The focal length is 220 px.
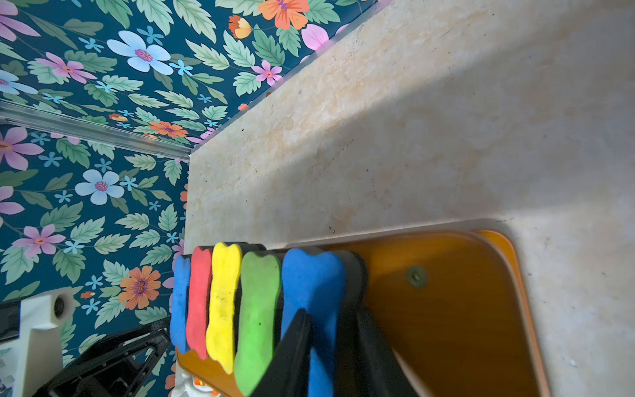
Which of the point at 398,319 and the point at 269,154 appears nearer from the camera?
the point at 398,319

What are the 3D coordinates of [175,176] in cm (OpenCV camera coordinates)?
(-51.1, -5.3, 74.4)

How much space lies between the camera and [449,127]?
22.5cm

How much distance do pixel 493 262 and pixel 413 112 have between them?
8.25 inches

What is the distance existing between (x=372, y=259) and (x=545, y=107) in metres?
0.199

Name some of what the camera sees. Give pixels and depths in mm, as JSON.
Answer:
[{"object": "end blue eraser", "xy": [308, 275], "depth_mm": 94}]

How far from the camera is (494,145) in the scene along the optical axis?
0.653ft

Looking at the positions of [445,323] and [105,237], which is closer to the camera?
[445,323]

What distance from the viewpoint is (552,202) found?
17.1cm

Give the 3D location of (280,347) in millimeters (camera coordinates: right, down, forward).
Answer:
(-15, 46, 70)

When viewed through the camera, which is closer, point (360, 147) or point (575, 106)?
point (575, 106)

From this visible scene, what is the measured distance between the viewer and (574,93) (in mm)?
171

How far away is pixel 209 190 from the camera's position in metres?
0.574

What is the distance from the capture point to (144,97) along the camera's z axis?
50.1cm

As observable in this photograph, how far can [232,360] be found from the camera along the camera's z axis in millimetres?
130

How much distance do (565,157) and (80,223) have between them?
2.982ft

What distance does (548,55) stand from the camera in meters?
0.183

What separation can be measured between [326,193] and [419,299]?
236 millimetres
